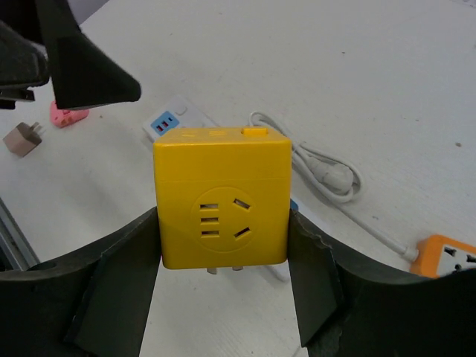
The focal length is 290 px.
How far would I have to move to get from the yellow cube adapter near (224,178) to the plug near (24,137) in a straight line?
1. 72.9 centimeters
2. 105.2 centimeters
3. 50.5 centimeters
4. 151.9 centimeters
3

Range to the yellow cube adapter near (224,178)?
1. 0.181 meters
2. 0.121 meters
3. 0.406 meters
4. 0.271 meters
2

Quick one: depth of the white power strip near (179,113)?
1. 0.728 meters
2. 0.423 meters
2

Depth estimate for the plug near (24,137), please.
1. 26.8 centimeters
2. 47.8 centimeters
2

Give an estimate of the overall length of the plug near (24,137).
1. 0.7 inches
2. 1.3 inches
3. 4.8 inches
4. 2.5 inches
4

